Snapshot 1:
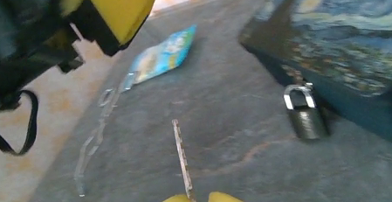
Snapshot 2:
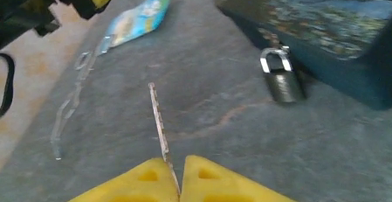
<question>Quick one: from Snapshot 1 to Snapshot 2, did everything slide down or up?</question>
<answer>up</answer>
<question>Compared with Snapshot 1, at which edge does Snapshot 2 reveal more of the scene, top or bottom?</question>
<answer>bottom</answer>
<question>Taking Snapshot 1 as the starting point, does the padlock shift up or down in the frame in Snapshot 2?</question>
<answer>up</answer>
